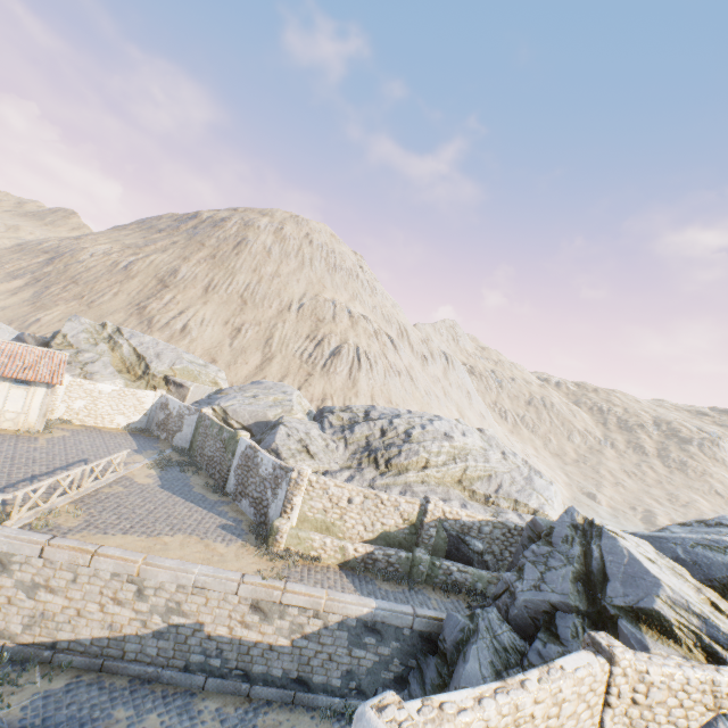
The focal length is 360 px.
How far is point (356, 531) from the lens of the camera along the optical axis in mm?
15695

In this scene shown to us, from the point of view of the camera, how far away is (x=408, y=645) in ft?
40.9

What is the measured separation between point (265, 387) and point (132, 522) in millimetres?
18709

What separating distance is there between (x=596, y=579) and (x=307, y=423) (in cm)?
1806

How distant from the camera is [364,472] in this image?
2083cm

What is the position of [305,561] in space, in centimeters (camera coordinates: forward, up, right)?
(1434, -778, -231)

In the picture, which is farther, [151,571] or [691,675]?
[151,571]

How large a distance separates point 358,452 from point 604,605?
14498mm

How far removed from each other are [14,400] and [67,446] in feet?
13.2

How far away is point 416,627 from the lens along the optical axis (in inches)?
491

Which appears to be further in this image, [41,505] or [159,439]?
[159,439]

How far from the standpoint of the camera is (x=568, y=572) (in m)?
11.6

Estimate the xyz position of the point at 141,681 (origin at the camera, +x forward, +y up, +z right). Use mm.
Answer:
(11180, -9765, -6830)

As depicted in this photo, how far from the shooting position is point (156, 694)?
430 inches

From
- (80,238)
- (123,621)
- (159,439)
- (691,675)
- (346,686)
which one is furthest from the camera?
(80,238)

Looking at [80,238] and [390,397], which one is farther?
[80,238]

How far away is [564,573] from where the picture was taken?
38.1ft

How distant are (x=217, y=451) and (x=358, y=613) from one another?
12.7 m

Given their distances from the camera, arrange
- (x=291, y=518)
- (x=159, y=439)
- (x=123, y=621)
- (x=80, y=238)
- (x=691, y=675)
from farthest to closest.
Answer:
(x=80, y=238)
(x=159, y=439)
(x=291, y=518)
(x=123, y=621)
(x=691, y=675)

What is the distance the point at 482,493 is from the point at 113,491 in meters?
19.0

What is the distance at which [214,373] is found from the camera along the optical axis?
112 ft

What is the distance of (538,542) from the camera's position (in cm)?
1339

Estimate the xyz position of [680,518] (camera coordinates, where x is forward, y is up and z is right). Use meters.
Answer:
(74.88, -31.70, 65.16)
